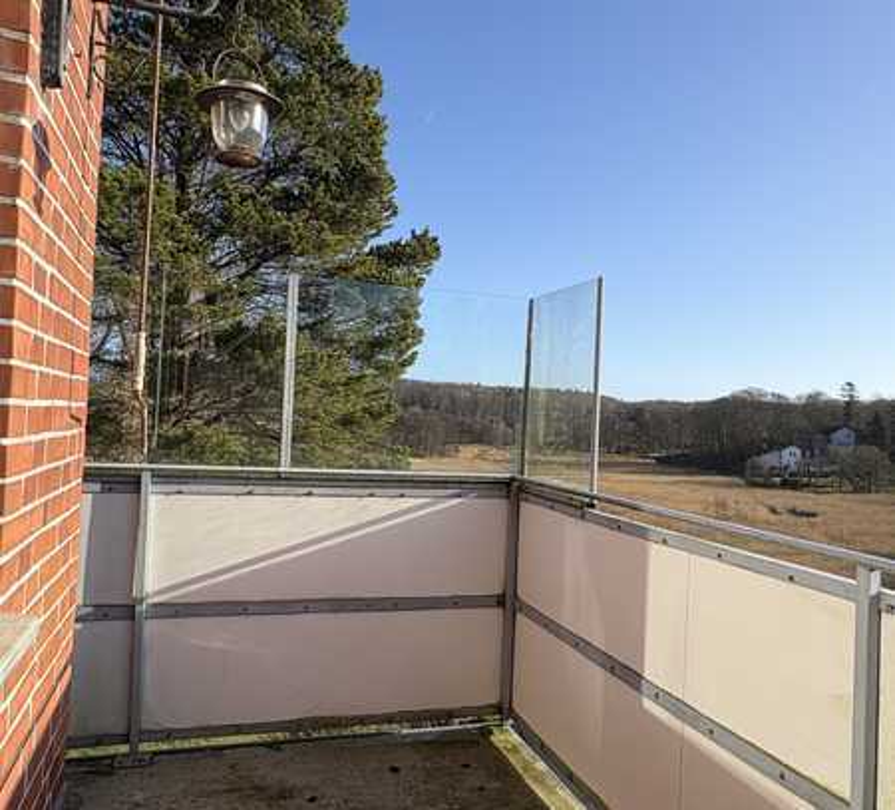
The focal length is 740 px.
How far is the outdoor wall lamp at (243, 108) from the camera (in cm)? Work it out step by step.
Opposite edges: (221, 51), (257, 165)
Actual size ≈ 39.9 cm
Size in pixels = √((257 - 221)² + (165 - 51)²) = 120 px
Distance from the camera = focal length × actual size / size in pixels = 740 × 39.9 / 120 = 246.1 cm
